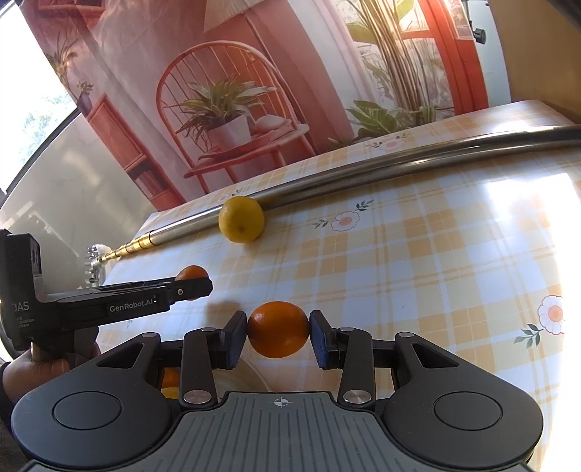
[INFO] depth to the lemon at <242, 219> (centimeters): 29.9
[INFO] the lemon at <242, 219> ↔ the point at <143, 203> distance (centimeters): 114.9
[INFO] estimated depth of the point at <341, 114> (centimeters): 61.8
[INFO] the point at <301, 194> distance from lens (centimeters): 32.2
